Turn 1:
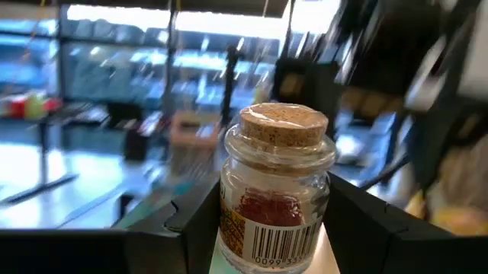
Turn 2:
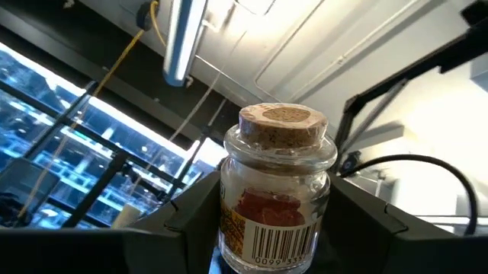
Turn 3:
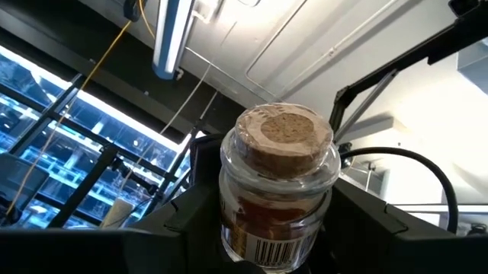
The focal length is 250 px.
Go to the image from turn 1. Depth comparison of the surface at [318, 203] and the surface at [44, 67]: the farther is the surface at [44, 67].
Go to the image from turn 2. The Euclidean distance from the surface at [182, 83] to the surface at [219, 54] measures 0.77 meters.
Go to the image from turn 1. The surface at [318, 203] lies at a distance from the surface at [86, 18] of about 3.95 meters.
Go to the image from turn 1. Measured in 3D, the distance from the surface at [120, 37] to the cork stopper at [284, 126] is 3.74 meters.
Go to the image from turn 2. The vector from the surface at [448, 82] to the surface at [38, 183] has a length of 3.87 meters.
